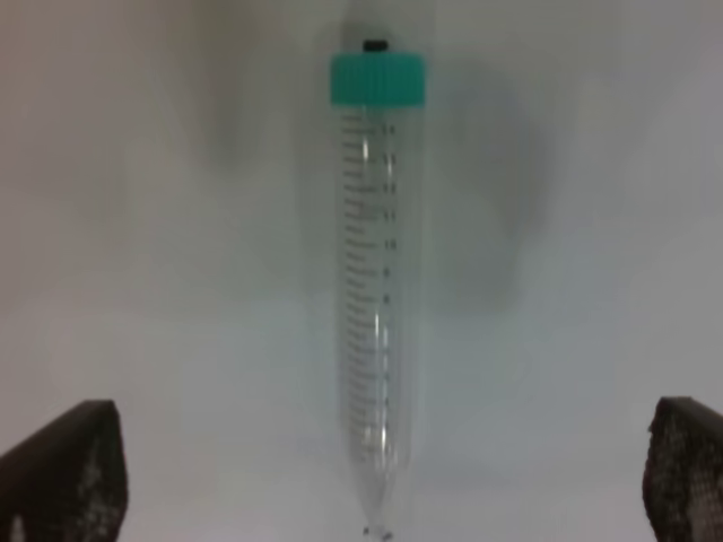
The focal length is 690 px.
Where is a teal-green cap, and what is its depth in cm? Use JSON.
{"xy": [379, 79], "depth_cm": 16.2}
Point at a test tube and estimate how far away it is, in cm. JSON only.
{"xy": [379, 294], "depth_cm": 18.0}
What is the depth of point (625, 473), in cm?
19.0
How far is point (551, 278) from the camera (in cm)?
18.0
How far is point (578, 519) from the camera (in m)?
0.192
